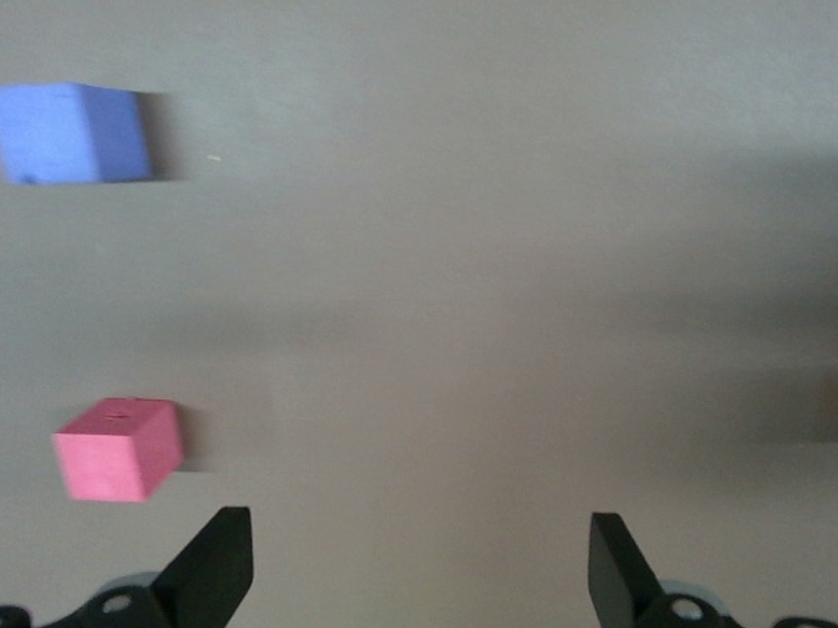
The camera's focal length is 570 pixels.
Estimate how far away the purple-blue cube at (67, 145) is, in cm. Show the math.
Physical size ≈ 5.9 cm
Edges: (66, 82), (69, 181)
Size in pixels = √((69 − 66)² + (181 − 82)²) = 99 px
Depth = focal length × physical size ÷ size in pixels = 570 × 5.9 ÷ 99 = 34.0 cm
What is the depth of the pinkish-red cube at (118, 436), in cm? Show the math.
Physical size ≈ 8.2 cm
Edges: (118, 398), (118, 500)
Size in pixels = 500 − 398 = 102 px
Depth = focal length × physical size ÷ size in pixels = 570 × 8.2 ÷ 102 = 45.8 cm
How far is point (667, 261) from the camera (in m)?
0.415
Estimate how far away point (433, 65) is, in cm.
38.2
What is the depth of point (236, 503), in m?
0.507
